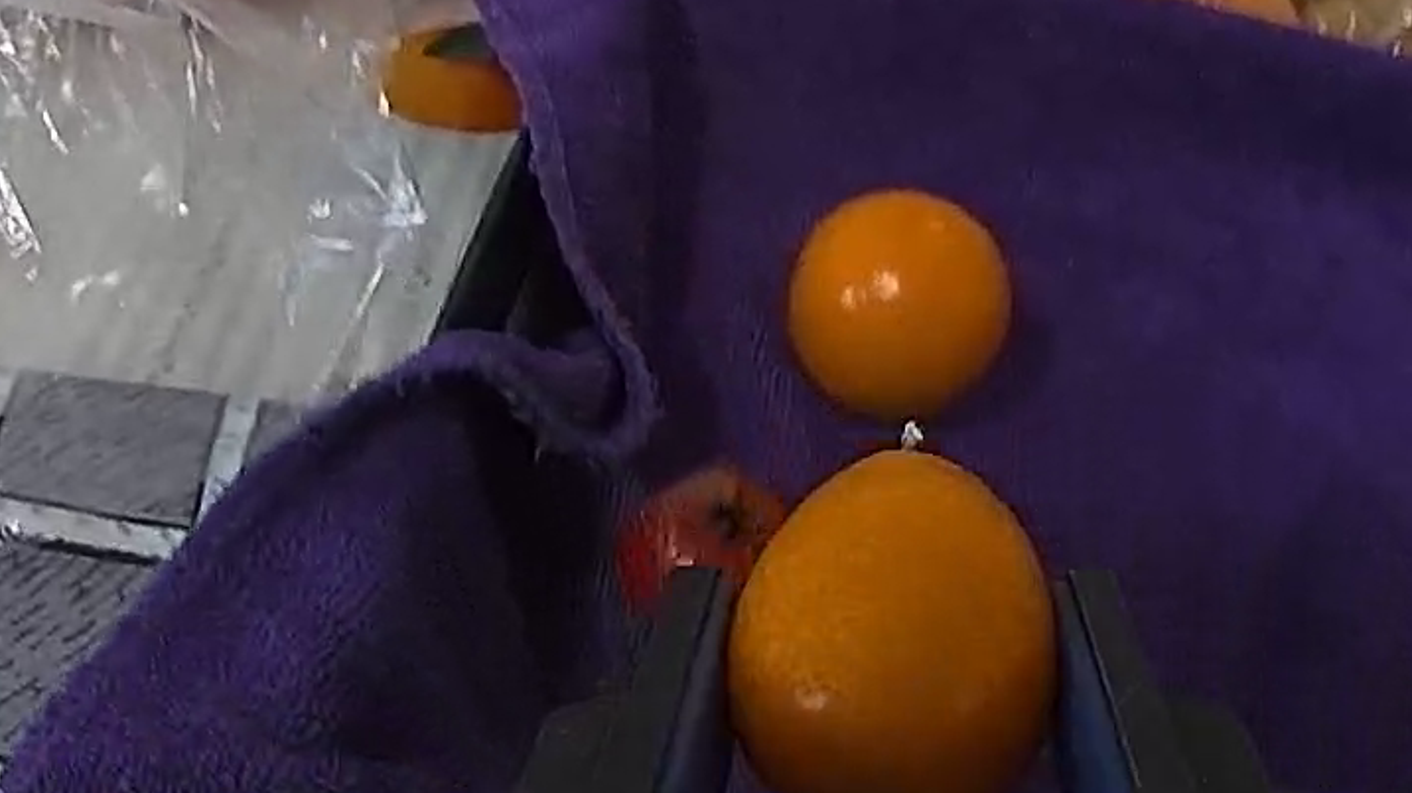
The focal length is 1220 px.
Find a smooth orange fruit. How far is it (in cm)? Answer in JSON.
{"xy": [892, 283], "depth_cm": 17.2}
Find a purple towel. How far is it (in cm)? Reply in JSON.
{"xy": [1363, 354], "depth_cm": 22.3}
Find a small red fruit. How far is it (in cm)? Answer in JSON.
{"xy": [706, 523], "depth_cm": 14.8}
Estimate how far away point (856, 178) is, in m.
0.23
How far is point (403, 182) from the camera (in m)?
0.17
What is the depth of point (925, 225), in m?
0.18
